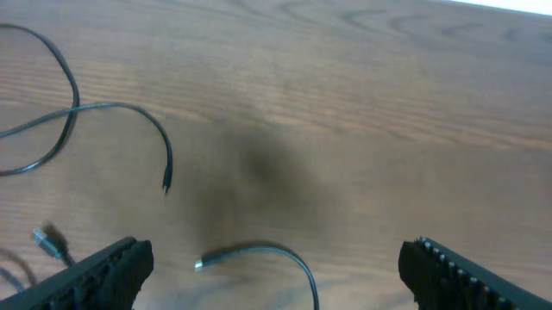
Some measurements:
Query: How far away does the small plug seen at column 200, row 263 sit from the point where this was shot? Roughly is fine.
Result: Looks like 11 in.
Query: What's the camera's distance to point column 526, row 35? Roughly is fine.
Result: That's 22 in.
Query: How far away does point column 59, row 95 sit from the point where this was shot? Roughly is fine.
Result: Its depth is about 14 in.
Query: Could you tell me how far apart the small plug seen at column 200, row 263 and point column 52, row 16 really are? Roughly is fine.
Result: About 16 in, straight-line.
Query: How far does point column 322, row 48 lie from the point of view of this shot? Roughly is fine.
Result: It's 18 in away.
